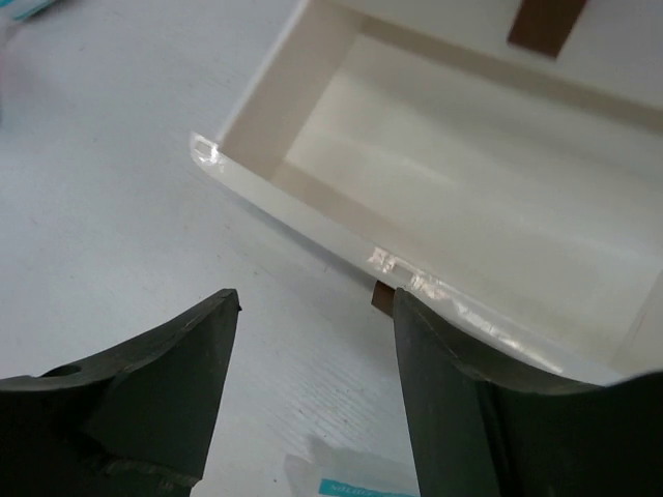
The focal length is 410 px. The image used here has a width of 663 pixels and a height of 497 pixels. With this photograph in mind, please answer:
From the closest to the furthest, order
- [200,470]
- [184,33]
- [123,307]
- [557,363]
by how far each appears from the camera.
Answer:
[200,470]
[557,363]
[123,307]
[184,33]

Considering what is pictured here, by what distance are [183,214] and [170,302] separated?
0.064 m

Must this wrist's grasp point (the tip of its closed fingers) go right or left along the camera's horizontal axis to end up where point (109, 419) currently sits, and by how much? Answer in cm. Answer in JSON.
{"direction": "left", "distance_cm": 3.0}

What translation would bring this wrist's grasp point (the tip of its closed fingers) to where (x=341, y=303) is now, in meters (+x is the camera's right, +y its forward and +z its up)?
(0.012, 0.111, -0.015)

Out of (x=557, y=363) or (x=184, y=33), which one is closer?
(x=557, y=363)

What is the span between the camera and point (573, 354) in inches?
6.34

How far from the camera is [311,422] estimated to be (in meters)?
0.252

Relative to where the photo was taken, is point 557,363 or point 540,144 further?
point 540,144

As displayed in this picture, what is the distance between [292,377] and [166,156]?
189 mm

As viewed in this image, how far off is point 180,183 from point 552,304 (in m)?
0.262

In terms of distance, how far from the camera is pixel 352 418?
0.811 feet

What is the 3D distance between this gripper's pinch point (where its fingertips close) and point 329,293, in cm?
11.4

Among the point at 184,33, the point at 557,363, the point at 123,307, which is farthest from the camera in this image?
the point at 184,33

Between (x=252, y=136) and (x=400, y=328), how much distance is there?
14.7cm

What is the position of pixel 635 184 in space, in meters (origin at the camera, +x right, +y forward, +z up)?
(0.176, 0.232, 0.040)

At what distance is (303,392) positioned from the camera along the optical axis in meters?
0.256

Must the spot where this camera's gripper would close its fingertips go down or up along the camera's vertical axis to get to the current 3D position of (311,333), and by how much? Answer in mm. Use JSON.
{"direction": "down", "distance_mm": 34}

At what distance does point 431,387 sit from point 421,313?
26 millimetres

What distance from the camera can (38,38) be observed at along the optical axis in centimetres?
35.4

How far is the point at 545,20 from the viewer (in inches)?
6.09

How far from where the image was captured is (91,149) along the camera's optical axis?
0.323m

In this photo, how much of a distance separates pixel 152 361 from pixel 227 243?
20.7 cm

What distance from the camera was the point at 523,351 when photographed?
16.5cm

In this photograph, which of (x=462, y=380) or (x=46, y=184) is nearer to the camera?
(x=462, y=380)

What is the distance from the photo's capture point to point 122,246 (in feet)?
0.991

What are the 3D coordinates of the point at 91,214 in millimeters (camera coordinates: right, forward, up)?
(-187, 313, 31)

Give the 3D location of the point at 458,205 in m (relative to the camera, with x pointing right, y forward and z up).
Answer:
(0.079, 0.254, 0.031)
